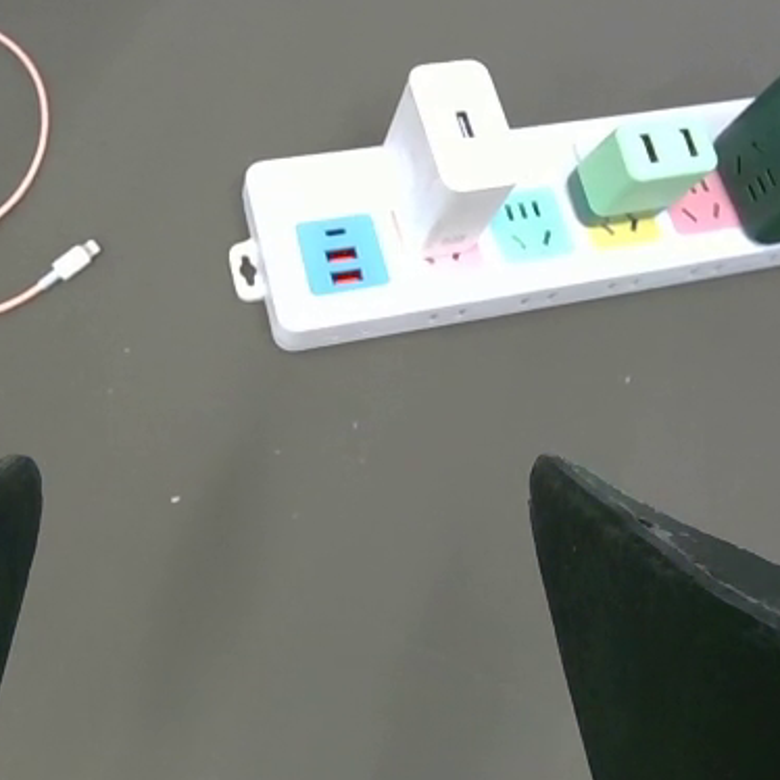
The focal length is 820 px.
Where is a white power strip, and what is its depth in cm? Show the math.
Pixel: (539, 259)
Opposite edges: (547, 125), (577, 300)
Size in the image = sqrt((577 - 547)^2 + (300 - 125)^2) = 178 px
Actual size ≈ 8.1 cm
Depth = focal length * actual size / size in the image = 820 * 8.1 / 178 = 37.3 cm
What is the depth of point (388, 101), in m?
0.400
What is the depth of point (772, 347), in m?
0.380
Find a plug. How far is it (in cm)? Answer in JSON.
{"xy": [451, 140], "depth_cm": 29.7}
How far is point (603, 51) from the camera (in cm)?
42.6
